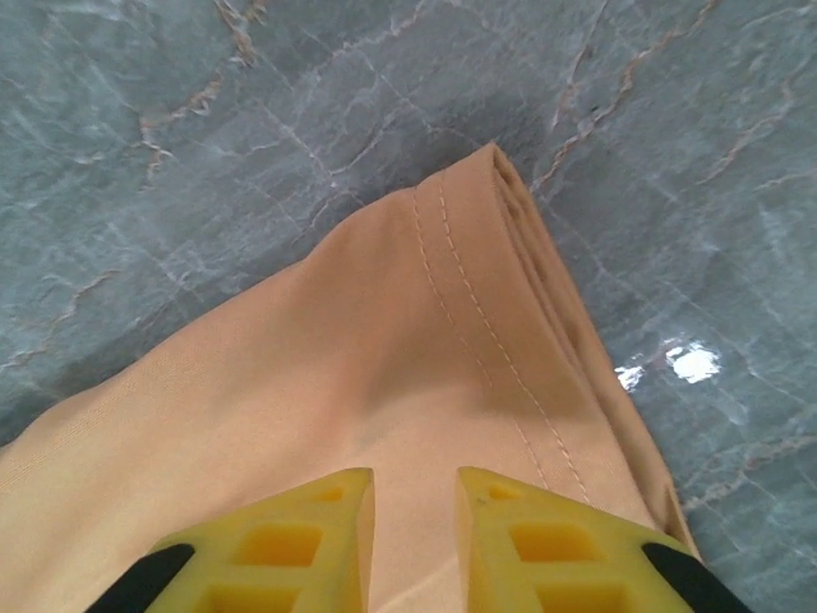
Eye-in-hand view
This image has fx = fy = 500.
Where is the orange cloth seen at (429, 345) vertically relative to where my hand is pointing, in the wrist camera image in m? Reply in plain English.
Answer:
Go 0.015 m up.
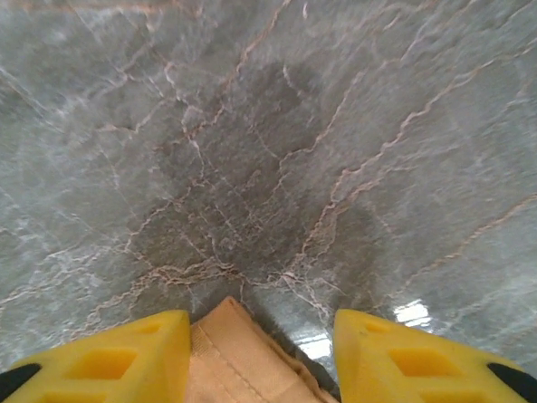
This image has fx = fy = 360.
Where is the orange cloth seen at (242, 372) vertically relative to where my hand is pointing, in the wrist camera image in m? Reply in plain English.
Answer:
Go 0.017 m down.
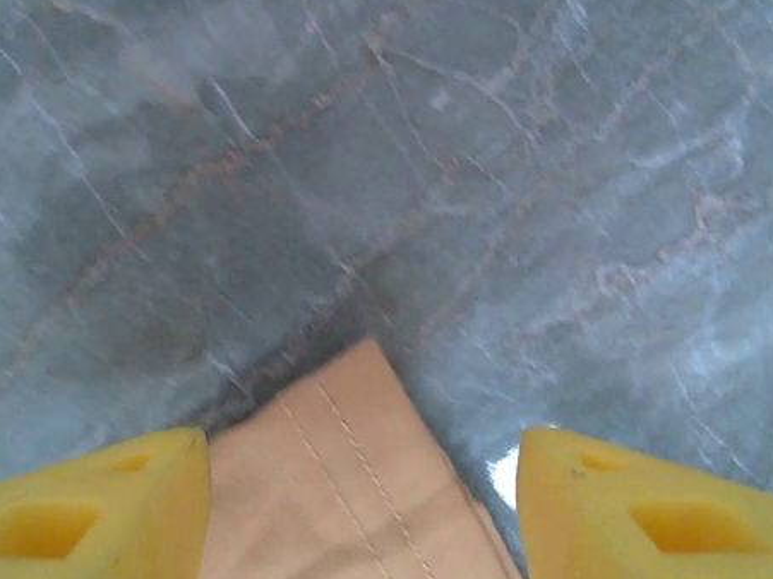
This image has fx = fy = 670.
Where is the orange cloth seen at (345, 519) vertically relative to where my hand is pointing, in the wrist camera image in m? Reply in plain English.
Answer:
Go 0.028 m down.
